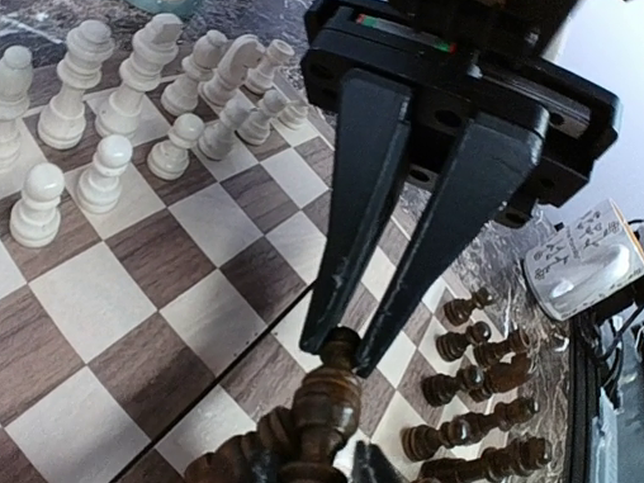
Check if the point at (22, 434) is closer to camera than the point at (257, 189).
yep

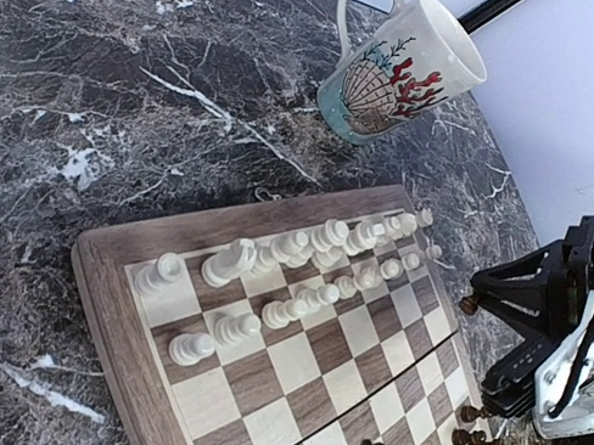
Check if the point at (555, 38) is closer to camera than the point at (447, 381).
nope

